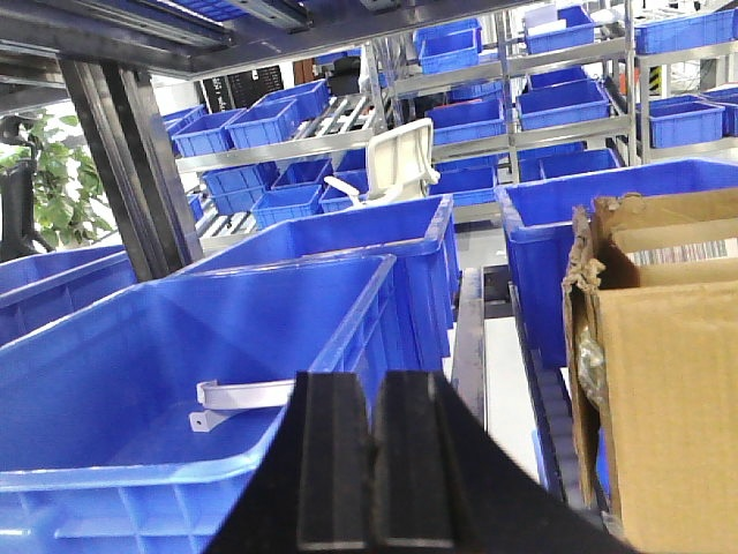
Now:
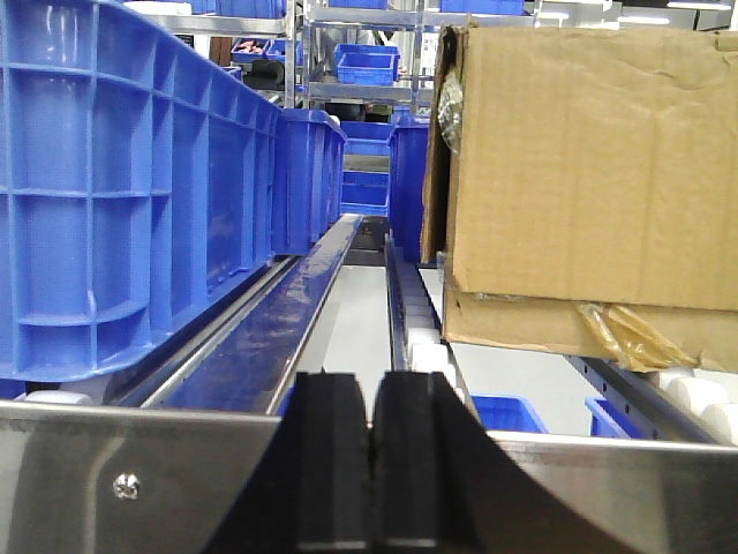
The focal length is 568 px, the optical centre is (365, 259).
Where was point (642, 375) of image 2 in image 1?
out of view
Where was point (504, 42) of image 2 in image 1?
[641, 306]
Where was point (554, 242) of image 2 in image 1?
[734, 500]
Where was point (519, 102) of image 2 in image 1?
[670, 365]
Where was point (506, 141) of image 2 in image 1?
[662, 405]
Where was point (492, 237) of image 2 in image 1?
[663, 499]
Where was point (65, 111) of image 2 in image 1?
hidden
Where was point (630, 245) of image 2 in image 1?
out of view
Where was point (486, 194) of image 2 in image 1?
[648, 459]
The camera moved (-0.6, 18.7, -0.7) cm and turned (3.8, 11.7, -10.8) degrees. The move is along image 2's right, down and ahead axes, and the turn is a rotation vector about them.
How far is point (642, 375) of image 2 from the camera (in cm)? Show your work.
Same point in image 1: out of view, so can't triangulate
Estimated depth ≈ 35.7 cm
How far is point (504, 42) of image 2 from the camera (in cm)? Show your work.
Same point in image 1: (641, 306)
Lens distortion: small
Without the rotation = (641, 306) rotated by (-3.8, -11.7, 10.8) degrees = (496, 377)
Shift in y = 377 - 42 = 335 px
Pixels from centre = 377 - 259 = 118 px
Depth = (focal length · move down - pixels from centre · move ahead) / shift = (568 · 18.7 - 118 · (-0.7)) / 335 = (10621.6 - (-82.6)) / 335 = 10704.2 / 335 = 32.0 cm
